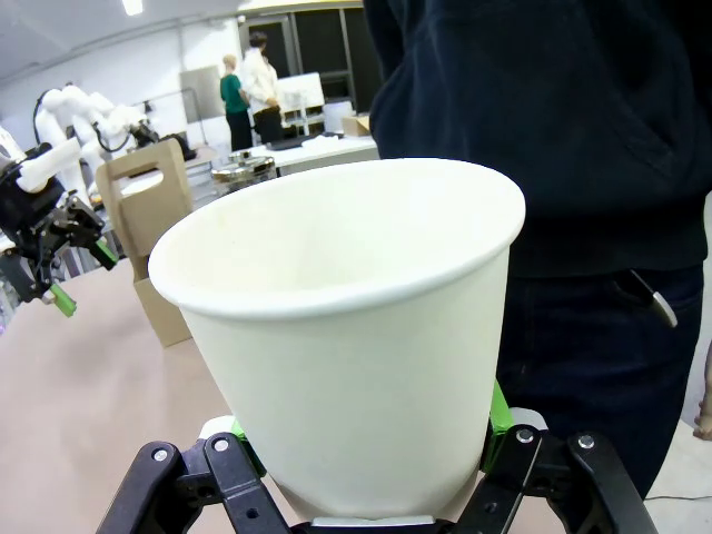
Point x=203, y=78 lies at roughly 5.253 m from the camera.
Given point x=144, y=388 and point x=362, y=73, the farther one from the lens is point x=362, y=73.
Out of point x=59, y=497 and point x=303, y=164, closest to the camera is point x=59, y=497.
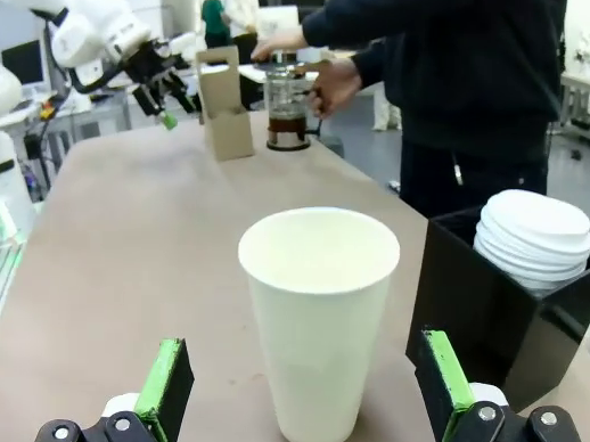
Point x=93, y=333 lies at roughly 0.394 m from the camera.
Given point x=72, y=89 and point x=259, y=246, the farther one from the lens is point x=72, y=89.
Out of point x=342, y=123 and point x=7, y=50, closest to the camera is point x=7, y=50.
